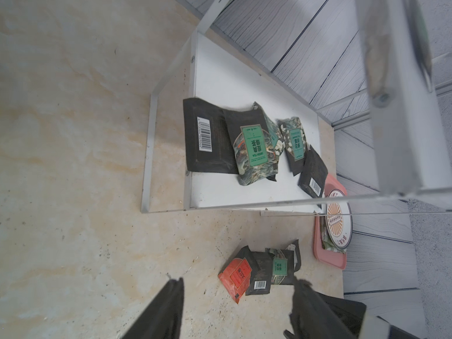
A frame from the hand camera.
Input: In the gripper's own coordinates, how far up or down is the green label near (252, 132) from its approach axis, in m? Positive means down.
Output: -0.018
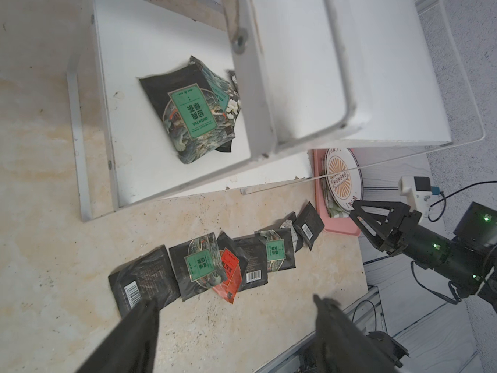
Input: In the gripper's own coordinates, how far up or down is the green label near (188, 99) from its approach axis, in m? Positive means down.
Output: -0.030
